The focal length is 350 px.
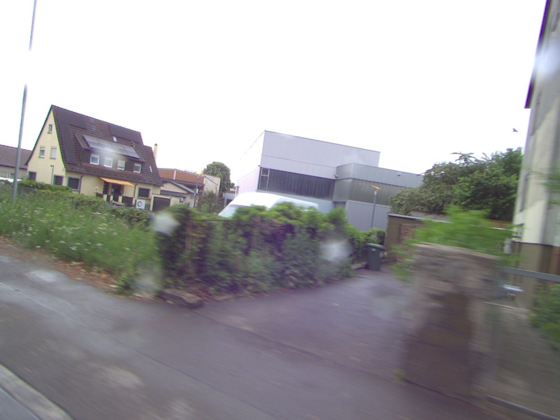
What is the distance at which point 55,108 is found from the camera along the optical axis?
40024 mm

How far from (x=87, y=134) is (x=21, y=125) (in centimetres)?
3582

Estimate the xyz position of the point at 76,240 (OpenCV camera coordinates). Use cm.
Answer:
(-421, 62, 703)

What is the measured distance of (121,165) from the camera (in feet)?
146

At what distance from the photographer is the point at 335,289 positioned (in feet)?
28.1

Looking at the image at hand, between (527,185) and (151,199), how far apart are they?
42312mm

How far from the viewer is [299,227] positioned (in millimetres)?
8134

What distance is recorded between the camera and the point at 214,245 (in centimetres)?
595

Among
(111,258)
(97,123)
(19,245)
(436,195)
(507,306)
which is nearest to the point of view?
(507,306)

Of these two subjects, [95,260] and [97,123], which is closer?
[95,260]

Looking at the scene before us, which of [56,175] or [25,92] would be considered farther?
[56,175]

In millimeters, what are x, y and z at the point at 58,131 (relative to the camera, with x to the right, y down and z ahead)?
(-25373, -8635, 39111)

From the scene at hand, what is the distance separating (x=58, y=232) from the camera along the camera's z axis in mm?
8238

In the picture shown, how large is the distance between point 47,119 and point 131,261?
4352cm

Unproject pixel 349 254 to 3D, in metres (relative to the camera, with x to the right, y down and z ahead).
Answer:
(2.59, 1.62, 12.99)

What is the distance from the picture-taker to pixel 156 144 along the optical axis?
2096 inches

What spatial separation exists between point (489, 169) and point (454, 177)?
7.53ft

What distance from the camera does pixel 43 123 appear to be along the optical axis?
132 feet

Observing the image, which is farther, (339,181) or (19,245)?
(339,181)

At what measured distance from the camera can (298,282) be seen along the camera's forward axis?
781 centimetres

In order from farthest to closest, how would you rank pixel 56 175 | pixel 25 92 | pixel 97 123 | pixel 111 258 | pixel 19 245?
pixel 97 123, pixel 56 175, pixel 25 92, pixel 19 245, pixel 111 258

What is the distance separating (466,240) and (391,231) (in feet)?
42.5

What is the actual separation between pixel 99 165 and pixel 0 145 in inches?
890
